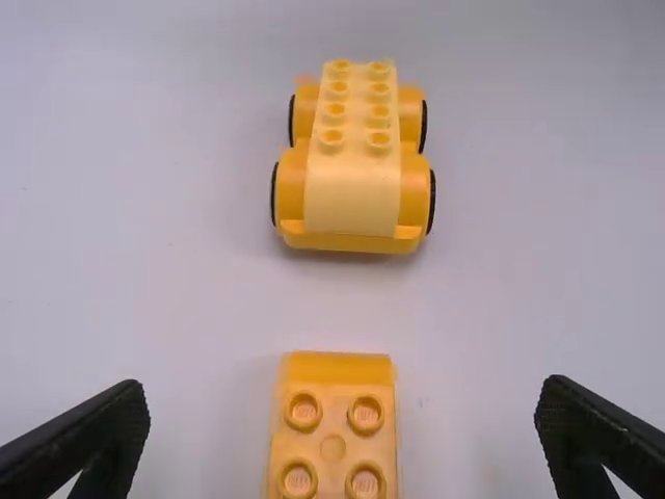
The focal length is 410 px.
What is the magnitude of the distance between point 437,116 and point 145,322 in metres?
0.17

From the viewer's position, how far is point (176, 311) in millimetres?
147

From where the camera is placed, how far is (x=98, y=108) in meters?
0.22

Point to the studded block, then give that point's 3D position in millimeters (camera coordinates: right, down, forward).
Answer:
[333, 442], at (-2, 46, 98)

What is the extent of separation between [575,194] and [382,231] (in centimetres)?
10.6

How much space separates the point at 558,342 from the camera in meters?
0.14

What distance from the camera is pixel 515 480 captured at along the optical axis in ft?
0.38

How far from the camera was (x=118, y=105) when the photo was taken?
0.22 meters

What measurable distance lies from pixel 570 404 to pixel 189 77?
25.0 cm

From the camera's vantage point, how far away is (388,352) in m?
0.14

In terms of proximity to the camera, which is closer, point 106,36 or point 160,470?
point 160,470

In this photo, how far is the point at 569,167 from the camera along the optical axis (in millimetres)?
196

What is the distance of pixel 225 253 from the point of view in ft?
0.54

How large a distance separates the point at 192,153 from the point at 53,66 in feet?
0.43

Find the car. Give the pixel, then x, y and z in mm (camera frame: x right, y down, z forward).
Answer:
(353, 160), at (4, -31, 137)

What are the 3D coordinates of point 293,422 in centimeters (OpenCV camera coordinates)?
(-1.2, 4.1, 9.9)

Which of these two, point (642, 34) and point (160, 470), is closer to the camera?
point (160, 470)

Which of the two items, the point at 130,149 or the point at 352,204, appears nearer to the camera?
the point at 352,204

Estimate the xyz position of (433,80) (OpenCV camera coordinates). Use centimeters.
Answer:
(5.5, -10.3, 24.1)
